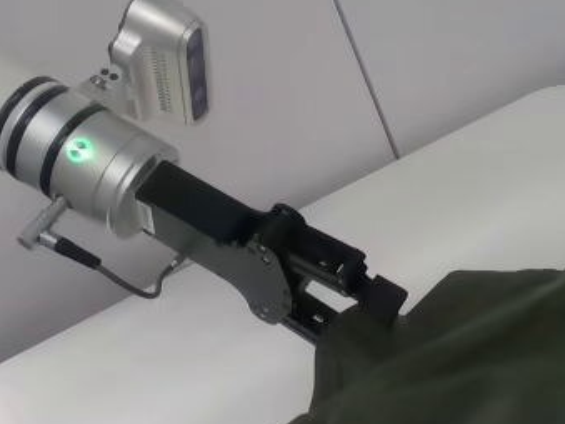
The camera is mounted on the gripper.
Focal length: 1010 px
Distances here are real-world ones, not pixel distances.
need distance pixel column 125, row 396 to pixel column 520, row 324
26.6 cm.
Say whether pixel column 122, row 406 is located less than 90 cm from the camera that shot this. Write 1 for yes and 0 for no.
1
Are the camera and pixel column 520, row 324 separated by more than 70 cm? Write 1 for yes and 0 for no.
0
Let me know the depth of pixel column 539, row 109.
82.0 cm.
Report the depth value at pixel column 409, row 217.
72.5 cm.
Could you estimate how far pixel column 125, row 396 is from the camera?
65.1 cm.
